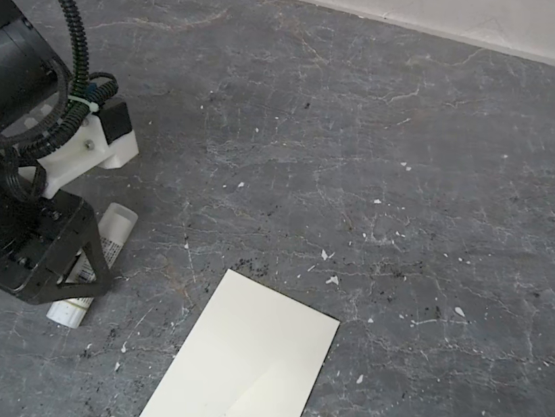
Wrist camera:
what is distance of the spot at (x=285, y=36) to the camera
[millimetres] 578mm.
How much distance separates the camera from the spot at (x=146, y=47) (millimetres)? 585mm.
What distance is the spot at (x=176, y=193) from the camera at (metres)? 0.466m.
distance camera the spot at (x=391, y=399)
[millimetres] 350mm.
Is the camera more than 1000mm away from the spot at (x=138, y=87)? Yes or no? No.
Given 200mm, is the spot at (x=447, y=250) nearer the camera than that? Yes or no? No.
